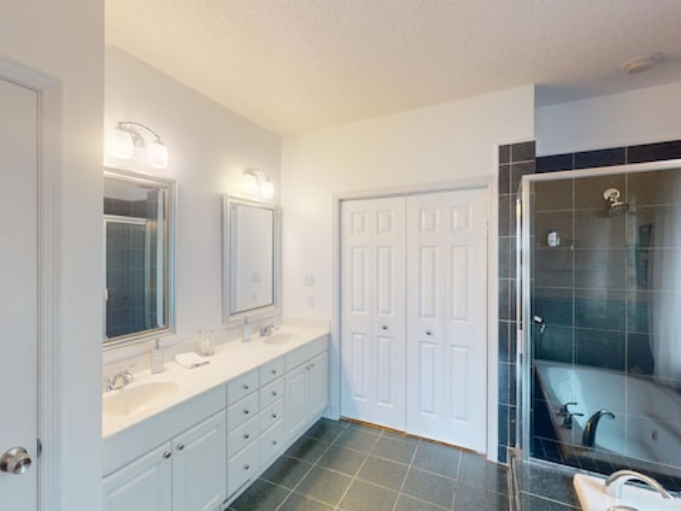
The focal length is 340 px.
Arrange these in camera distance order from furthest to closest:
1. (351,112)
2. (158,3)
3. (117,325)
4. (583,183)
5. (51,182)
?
(351,112)
(583,183)
(117,325)
(158,3)
(51,182)

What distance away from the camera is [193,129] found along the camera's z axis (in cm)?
221

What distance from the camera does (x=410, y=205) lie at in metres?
2.80

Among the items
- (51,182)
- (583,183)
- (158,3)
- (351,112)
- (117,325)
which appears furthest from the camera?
(351,112)

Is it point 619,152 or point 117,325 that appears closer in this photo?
point 117,325

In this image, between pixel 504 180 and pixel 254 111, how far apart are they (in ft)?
6.31

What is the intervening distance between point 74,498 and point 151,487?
38cm

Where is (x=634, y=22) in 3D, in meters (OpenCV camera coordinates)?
(1.41, -1.13, 1.79)

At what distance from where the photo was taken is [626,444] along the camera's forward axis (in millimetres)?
2254

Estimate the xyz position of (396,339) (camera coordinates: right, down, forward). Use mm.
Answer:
(445, 703, 2865)

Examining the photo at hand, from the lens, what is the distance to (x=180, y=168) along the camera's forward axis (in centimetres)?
210

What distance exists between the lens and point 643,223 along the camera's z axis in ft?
7.48

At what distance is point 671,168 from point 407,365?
200 cm

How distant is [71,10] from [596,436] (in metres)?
3.42

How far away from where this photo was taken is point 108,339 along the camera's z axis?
1650mm

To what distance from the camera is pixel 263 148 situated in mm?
2921

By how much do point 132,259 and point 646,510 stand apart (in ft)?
8.73

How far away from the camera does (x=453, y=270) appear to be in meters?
2.69

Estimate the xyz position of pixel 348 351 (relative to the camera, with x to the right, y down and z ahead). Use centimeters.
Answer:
(5, 85, 299)

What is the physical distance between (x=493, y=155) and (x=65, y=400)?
2756 millimetres

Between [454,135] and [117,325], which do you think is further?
[454,135]

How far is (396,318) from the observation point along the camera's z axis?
9.41ft

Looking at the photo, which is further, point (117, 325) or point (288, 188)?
point (288, 188)
